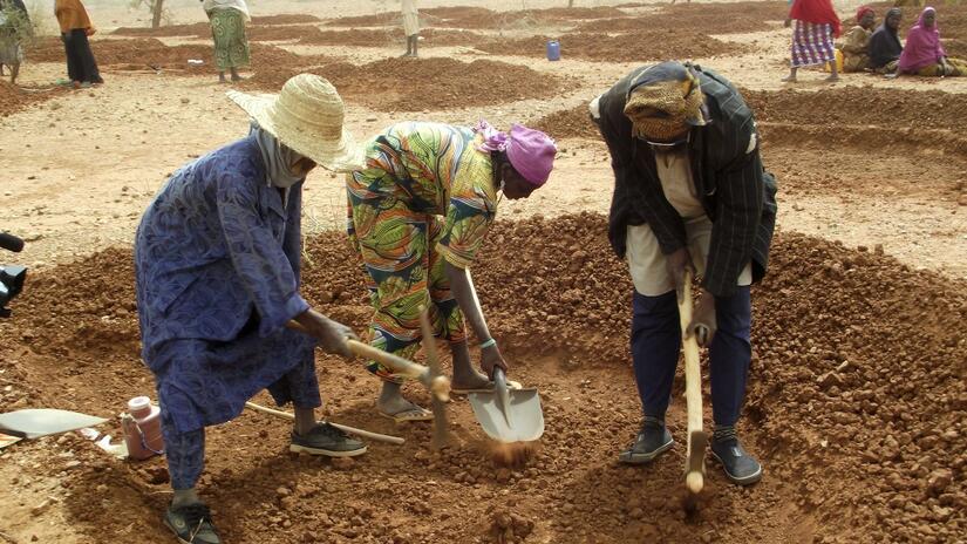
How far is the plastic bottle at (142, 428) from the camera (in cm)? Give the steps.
Endpoints: (138, 396), (145, 459)
Actual span ≈ 22.6 cm
Apparent span = √((145 − 138)² + (459 − 396)²) = 63 px
Focal length ≈ 850 px
Depth = focal length × actual span ÷ apparent span = 850 × 22.6 ÷ 63 = 304.9 cm
